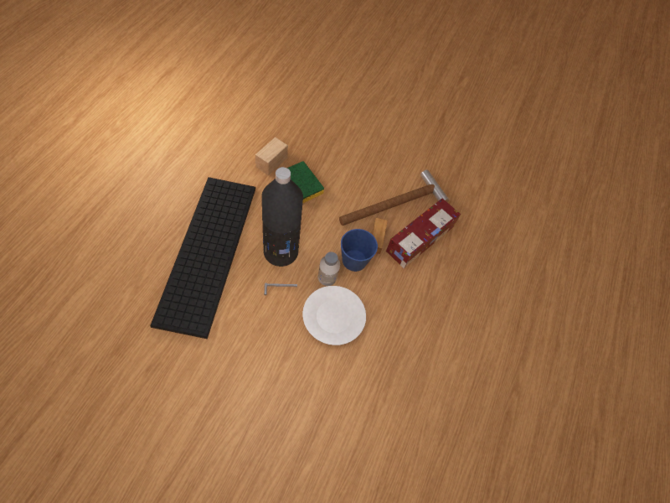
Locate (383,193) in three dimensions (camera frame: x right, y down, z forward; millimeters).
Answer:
(134, -162, 1387)

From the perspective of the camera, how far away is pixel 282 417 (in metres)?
1.058

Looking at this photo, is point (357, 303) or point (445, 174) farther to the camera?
point (445, 174)

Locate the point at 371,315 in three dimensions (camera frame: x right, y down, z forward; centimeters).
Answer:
(8.8, 15.4, 119.8)

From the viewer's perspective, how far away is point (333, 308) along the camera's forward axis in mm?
1192

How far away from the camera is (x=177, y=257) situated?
120.4 cm

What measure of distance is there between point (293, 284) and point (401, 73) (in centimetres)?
85.8

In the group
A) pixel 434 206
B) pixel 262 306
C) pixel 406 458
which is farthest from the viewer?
pixel 434 206

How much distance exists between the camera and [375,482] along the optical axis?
1.014 metres

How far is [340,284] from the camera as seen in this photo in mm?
1231

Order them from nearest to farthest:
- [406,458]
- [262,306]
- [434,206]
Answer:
1. [406,458]
2. [262,306]
3. [434,206]

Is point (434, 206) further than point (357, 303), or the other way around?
point (434, 206)

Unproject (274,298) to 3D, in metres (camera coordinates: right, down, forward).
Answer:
(-0.145, 0.113, 1.193)

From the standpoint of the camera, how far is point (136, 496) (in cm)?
95.6

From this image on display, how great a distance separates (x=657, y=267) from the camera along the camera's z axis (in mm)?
1360

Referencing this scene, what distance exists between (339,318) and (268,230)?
0.884 feet

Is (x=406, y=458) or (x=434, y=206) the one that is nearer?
(x=406, y=458)

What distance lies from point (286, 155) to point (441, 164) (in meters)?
0.453

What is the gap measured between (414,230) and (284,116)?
550 millimetres

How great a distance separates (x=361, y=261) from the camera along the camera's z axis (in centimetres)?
118.5

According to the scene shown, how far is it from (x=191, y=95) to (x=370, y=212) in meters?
0.659

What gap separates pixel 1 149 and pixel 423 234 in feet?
3.718

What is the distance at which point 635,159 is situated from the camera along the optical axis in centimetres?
155.9
